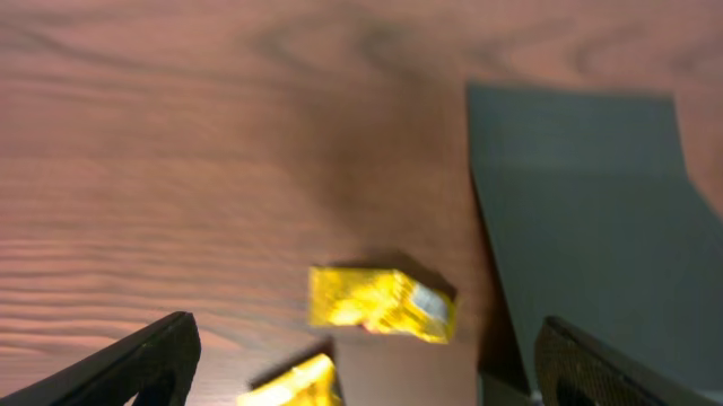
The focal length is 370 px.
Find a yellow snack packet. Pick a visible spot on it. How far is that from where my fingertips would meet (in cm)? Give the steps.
Where the fingertips would meet: pixel (360, 332), depth ≈ 9.5 cm
Yellow snack packet: pixel (375, 299), depth ≈ 25.5 cm
Ahead = object depth - fingertip depth = 25.5 - 9.5 = 16.0 cm
Right of the fingertips ≈ 0.9 cm
Down from the fingertips ≈ 3.3 cm
Straight-line distance = sqrt(ahead^2 + right^2 + down^2) = sqrt(16.0^2 + 0.9^2 + 3.3^2) = 16.4 cm
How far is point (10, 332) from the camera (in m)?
0.255
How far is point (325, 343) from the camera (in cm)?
27.2
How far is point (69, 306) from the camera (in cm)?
26.2
